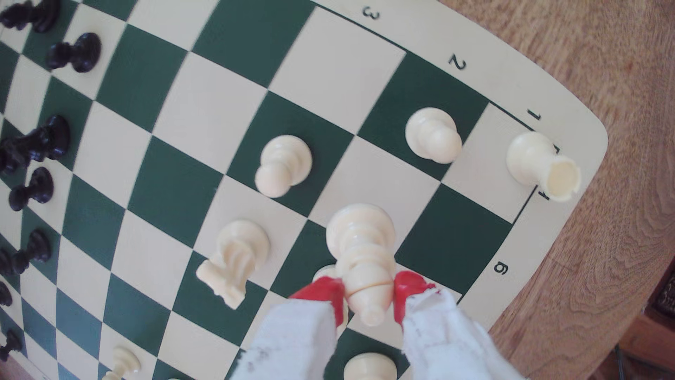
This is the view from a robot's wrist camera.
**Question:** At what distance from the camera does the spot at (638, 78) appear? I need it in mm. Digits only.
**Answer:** 149

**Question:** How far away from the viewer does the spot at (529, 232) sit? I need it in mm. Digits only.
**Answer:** 168

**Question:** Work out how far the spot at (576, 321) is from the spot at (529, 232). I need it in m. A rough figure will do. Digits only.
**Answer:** 0.07

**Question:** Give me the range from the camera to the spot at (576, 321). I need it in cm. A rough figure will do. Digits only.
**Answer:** 19

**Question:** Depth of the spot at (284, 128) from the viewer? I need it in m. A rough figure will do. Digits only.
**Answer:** 0.16

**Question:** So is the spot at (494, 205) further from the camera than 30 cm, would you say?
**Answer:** nope

